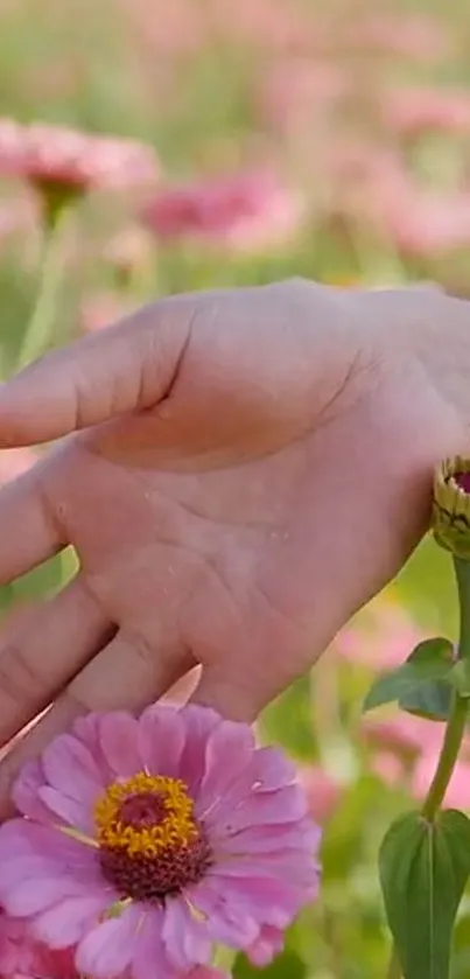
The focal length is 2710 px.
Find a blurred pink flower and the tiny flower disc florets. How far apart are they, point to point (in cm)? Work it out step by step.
Blurred pink flower: pixel (228, 211), depth ~ 101.7 cm
Tiny flower disc florets: pixel (149, 837), depth ~ 54.9 cm
Gap across the image ~ 17.5 cm
Depth gap = 101.7 - 54.9 = 46.8 cm
Total distance = sqrt(gap across the image**2 + depth gap**2) = sqrt(17.5**2 + 46.8**2) = 50.0 cm
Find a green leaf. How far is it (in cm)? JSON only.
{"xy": [412, 673], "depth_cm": 55.1}
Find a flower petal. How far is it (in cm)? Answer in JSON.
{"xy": [224, 762], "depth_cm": 54.8}
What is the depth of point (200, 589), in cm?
60.3
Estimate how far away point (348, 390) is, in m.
0.61
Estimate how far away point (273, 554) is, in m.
0.60
